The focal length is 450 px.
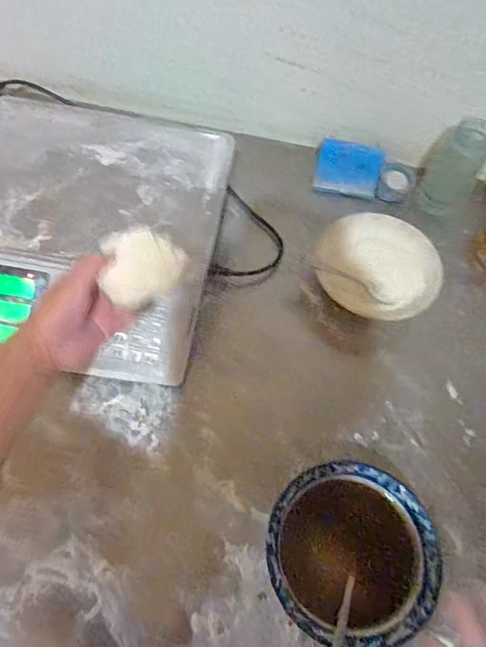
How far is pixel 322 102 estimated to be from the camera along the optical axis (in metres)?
0.844

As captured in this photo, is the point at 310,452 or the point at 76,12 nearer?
the point at 310,452

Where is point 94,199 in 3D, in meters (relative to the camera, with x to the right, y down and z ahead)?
(-0.193, -0.161, 0.581)

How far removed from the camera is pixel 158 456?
540 mm

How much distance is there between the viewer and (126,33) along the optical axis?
0.755 meters

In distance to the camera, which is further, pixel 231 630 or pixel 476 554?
pixel 476 554

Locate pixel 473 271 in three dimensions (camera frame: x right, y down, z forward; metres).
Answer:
(0.336, -0.075, 0.675)

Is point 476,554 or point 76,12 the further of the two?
point 76,12

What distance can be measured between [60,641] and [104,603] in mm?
53

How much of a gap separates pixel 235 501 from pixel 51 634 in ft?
0.756

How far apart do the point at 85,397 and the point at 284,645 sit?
35.6 centimetres

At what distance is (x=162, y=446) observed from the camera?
54.6 centimetres

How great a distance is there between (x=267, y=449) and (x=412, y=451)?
18.0 cm

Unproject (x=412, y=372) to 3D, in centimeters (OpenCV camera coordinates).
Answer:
(22.4, 6.6, 60.2)

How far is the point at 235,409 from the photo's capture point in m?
0.589

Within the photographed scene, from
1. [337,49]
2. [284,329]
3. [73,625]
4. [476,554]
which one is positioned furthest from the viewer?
[337,49]

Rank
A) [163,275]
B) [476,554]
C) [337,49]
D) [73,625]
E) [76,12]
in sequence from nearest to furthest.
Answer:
[163,275] → [73,625] → [476,554] → [76,12] → [337,49]

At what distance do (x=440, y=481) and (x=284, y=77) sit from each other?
719mm

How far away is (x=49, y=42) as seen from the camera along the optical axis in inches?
29.18

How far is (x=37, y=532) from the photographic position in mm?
486

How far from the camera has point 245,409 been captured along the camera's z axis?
1.946ft

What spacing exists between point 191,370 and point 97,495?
193 millimetres

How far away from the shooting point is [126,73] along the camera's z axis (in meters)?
0.787
